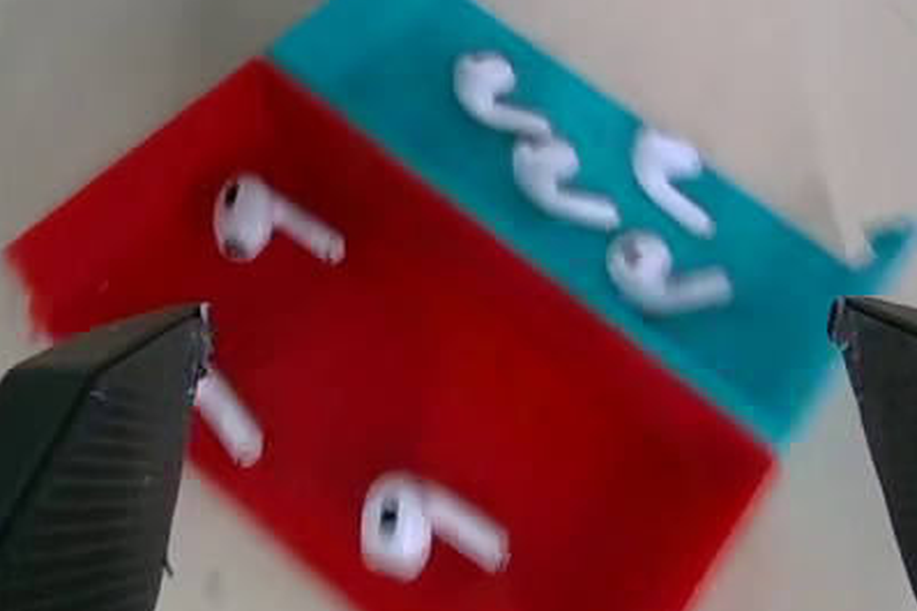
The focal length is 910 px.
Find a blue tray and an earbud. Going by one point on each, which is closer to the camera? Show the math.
Blue tray: at (415, 5), depth: about 26.5 cm
Earbud: at (641, 263), depth: about 23.0 cm
Depths: 23.0 < 26.5
Answer: earbud
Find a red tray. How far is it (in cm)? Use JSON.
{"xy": [427, 356], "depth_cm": 21.9}
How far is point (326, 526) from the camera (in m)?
0.20
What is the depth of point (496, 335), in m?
0.23
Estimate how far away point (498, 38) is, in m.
0.27
